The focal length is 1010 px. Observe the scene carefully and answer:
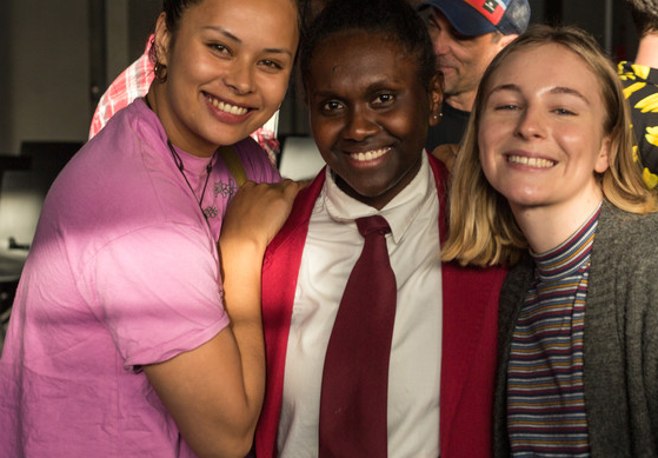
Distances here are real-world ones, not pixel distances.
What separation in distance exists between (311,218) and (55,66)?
1077cm

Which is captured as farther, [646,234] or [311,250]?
[311,250]

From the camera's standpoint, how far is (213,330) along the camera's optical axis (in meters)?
1.29

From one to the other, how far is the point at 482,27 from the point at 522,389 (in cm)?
141

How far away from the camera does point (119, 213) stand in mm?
1298

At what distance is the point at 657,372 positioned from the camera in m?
1.20

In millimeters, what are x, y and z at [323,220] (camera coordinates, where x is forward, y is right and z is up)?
(1516, -9, 12)

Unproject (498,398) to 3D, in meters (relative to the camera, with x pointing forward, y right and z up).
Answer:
(1.36, 0.23, -0.23)

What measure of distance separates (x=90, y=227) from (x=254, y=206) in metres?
0.27

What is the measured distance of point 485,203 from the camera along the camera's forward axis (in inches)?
56.3

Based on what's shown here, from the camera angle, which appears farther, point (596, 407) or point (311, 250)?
point (311, 250)

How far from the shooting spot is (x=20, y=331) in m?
1.43

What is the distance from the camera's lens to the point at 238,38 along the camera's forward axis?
4.52ft

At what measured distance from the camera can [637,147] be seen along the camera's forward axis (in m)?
1.65

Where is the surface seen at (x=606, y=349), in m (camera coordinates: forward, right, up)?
(1.24, 0.34, -0.15)

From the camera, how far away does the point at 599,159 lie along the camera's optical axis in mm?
1365

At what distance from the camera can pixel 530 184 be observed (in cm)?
132

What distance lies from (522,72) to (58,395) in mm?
765

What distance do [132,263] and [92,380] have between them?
0.19 meters

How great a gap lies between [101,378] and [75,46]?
1088 cm
